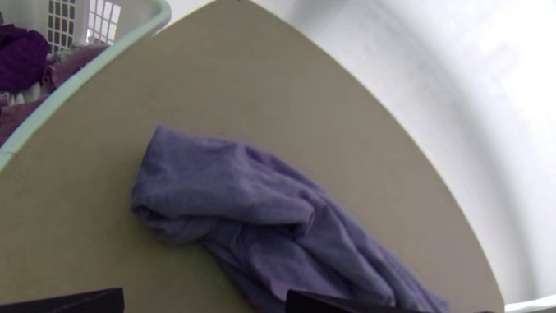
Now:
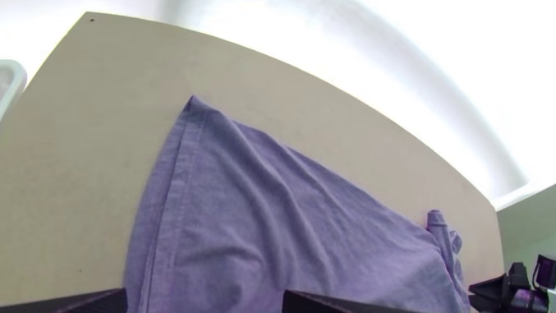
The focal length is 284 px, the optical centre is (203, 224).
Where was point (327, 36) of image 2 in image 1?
[418, 95]
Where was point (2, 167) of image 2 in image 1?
[137, 70]
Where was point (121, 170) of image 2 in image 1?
[242, 119]
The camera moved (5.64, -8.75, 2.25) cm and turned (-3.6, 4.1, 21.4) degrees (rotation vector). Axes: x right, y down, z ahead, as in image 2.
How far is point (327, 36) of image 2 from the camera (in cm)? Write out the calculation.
Match in image 1: (418, 95)
Lens distortion: too large to triangulate
Depth ≈ 38.2 cm
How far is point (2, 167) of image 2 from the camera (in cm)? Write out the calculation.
Match in image 1: (137, 70)
Lens distortion: too large to triangulate
Depth ≈ 24.1 cm
